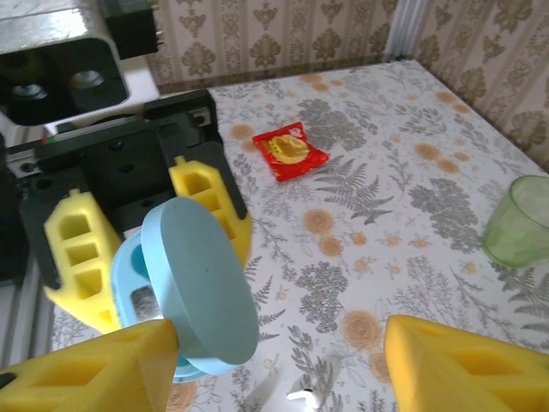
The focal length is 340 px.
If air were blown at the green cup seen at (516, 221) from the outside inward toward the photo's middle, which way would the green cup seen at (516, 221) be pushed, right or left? left
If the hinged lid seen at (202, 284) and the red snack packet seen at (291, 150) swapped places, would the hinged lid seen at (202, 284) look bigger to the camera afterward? no
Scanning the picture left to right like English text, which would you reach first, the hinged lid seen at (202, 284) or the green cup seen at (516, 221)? the hinged lid
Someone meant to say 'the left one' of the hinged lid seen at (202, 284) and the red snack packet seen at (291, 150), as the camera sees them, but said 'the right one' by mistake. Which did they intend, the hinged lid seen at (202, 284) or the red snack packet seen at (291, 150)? the hinged lid
